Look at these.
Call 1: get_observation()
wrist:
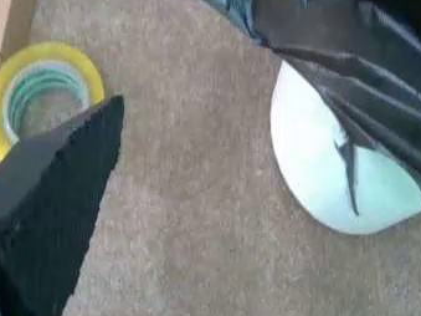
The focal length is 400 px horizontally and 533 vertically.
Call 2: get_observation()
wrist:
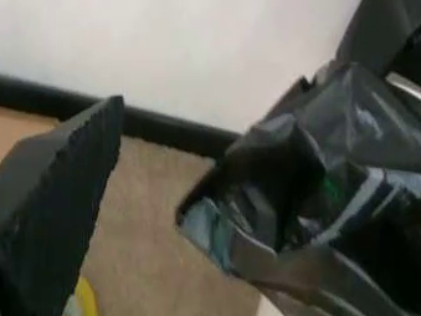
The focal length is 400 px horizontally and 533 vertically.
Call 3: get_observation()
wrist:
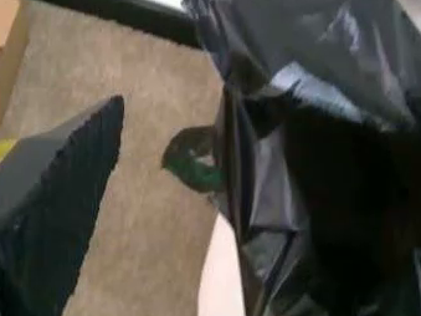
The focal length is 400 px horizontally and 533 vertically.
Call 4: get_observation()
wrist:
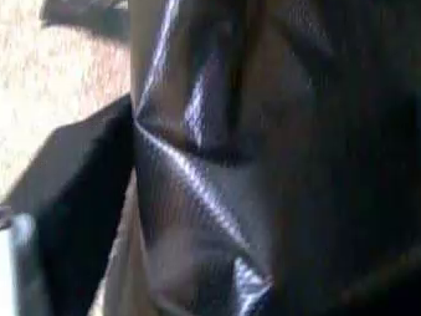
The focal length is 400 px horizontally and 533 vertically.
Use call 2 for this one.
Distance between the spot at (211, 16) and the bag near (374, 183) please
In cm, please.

36.8 cm

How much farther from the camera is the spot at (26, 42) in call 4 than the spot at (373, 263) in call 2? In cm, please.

4.5 cm

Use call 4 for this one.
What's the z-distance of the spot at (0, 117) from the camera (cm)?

30.9 cm

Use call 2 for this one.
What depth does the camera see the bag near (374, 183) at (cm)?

25.1 cm

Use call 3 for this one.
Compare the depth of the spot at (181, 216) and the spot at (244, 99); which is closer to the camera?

The spot at (244, 99)

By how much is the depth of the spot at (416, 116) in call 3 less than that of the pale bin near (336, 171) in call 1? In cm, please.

16.6 cm

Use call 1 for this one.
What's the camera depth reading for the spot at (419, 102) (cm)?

23.0 cm

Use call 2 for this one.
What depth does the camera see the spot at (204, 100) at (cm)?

65.0 cm

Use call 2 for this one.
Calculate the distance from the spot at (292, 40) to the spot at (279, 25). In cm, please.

2.6 cm

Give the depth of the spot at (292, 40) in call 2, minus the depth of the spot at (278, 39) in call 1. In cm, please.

32.4 cm

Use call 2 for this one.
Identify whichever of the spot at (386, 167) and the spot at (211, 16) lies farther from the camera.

The spot at (211, 16)

